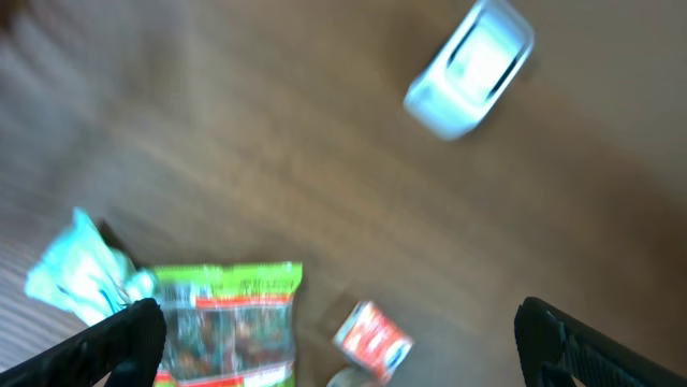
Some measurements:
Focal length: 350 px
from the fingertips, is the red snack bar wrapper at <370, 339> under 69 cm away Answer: Yes.
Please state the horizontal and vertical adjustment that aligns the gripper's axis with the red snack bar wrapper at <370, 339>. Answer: 2.9 cm right / 22.6 cm down.
